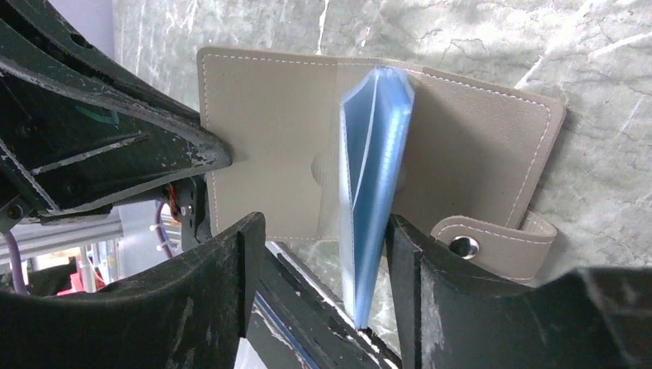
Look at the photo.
Checking: how far is pixel [532, 245] from my camera right now (cm)? Answer in JSON. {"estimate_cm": 12.2}
Please tell me the depth of pixel [536, 63] as seen from the camera. Use cm. Answer in JSON. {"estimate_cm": 12.5}
Compared with pixel [139, 292], is pixel [129, 173] closer to the camera? Answer in JSON. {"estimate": false}
